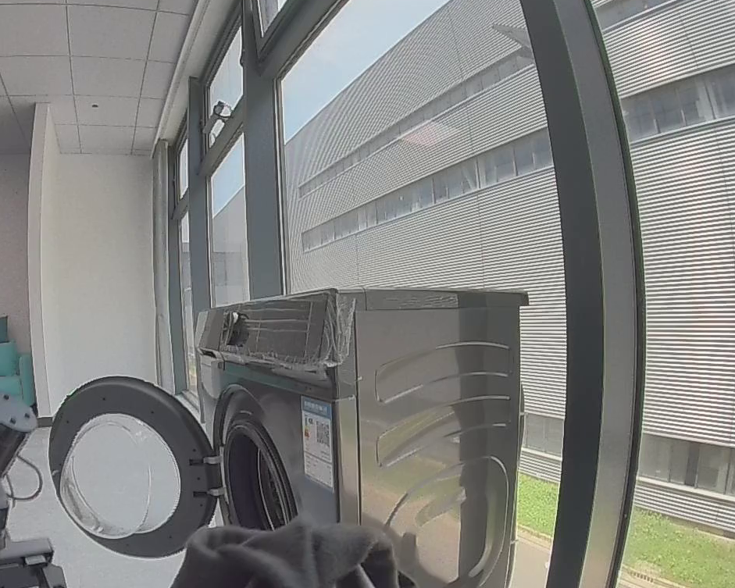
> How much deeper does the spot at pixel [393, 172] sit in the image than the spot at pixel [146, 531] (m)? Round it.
Just about 0.5m.
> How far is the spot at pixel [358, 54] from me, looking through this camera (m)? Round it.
1.5m.
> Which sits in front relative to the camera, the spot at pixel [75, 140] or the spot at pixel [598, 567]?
That would be the spot at pixel [598, 567].
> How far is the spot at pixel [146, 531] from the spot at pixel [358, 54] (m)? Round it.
approx 1.7m
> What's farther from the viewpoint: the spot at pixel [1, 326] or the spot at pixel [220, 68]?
I'd go with the spot at pixel [1, 326].
